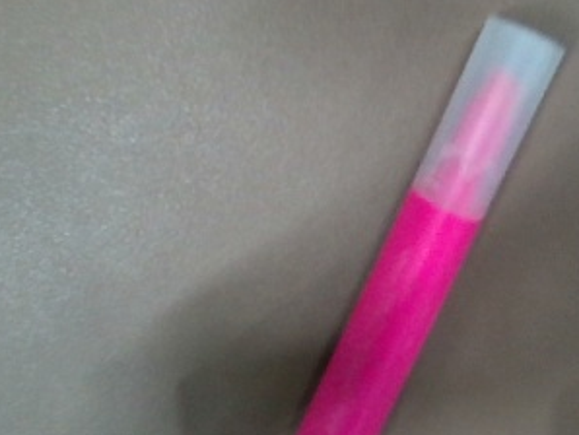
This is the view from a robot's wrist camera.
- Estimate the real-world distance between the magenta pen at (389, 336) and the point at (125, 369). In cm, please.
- 6.0 centimeters
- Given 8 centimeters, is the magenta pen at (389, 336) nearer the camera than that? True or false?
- false
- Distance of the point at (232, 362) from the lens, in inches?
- 6.6 inches
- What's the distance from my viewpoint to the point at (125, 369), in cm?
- 17.2 centimeters
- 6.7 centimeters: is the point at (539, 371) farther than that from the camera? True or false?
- true
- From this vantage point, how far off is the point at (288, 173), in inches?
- 6.2 inches
